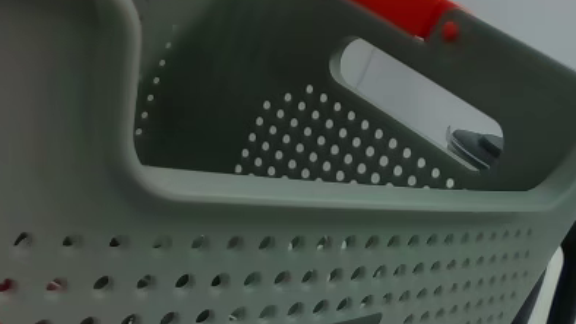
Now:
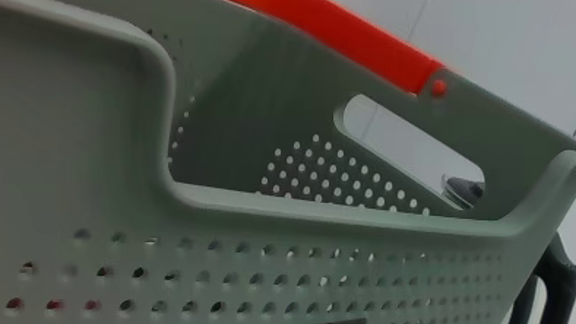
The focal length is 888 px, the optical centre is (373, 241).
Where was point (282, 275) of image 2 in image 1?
[283, 272]
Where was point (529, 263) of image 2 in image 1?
[560, 234]
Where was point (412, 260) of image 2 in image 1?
[436, 243]
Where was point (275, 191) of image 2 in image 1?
[265, 150]
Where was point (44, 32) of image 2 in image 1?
out of view
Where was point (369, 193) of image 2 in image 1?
[370, 151]
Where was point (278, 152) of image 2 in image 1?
[267, 105]
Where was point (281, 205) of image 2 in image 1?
[278, 189]
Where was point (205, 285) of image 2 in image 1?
[188, 291]
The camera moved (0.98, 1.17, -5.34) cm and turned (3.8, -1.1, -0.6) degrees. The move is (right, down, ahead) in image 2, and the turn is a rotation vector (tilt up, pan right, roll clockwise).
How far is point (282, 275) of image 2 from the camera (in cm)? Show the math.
Same point in image 1: (283, 272)
Lens distortion: small
Without the rotation = (283, 272) rotated by (-3.8, 1.1, 0.6) degrees = (299, 330)
Disparity in y = 330 - 275 = 55 px
Pixels from centre = 330 - 241 = 89 px
Depth = (focal length * move down - pixels from centre * move ahead) / disparity = (888 * 1.17 - 89 * (-5.34)) / 55 = (1038.96 - (-475.26)) / 55 = 1514.22 / 55 = 27.5 cm
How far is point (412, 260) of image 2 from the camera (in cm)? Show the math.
Same point in image 1: (436, 243)
Lens distortion: small
Without the rotation = (436, 243) rotated by (-3.8, 1.1, 0.6) degrees = (453, 303)
Disparity in y = 303 - 260 = 43 px
Pixels from centre = 303 - 241 = 62 px
Depth = (focal length * move down - pixels from centre * move ahead) / disparity = (888 * 1.17 - 62 * (-5.34)) / 43 = (1038.96 - (-331.08)) / 43 = 1370.04 / 43 = 31.9 cm
